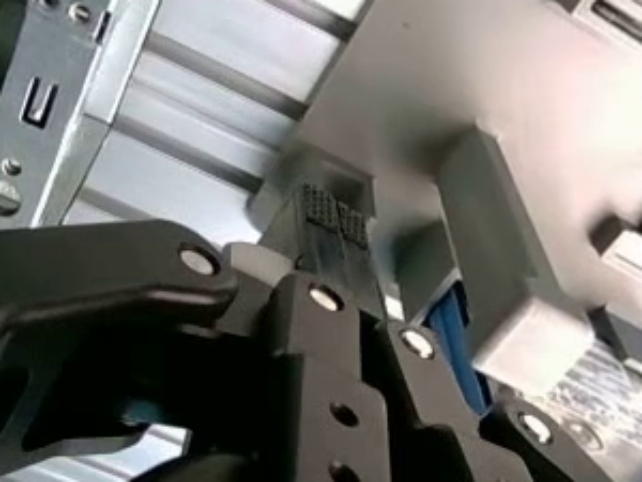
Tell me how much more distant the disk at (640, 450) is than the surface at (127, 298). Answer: The range offset of the disk at (640, 450) beyond the surface at (127, 298) is 22.7 cm.
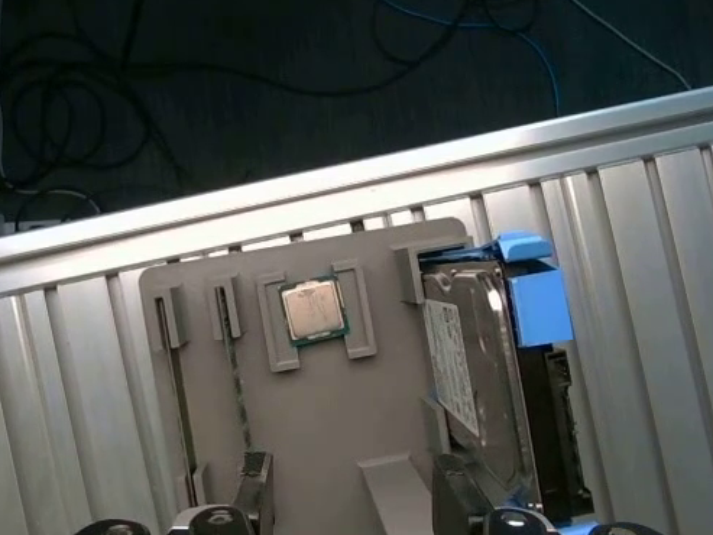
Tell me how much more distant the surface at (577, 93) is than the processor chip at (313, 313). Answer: The range offset of the surface at (577, 93) beyond the processor chip at (313, 313) is 91.5 cm.
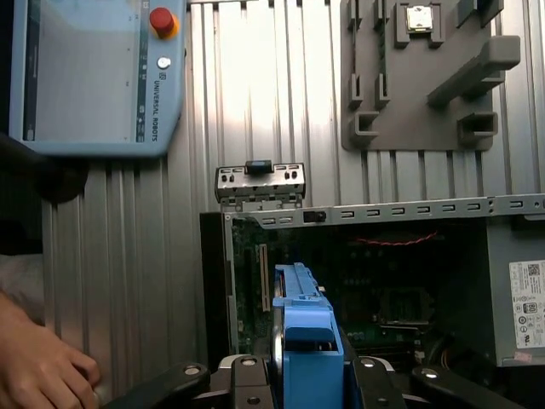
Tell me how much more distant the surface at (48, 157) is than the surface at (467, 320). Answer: The range offset of the surface at (48, 157) beyond the surface at (467, 320) is 9.3 cm.
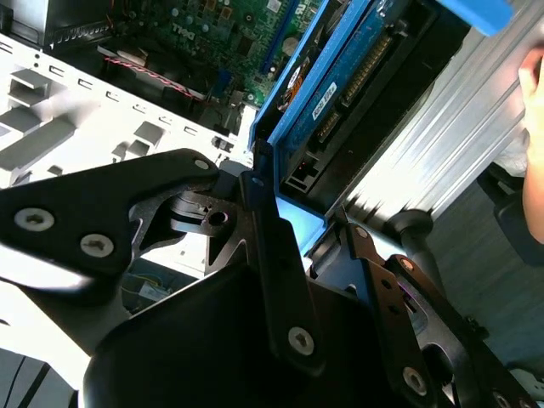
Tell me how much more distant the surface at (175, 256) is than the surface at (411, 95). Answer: The range offset of the surface at (175, 256) beyond the surface at (411, 95) is 48.3 cm.
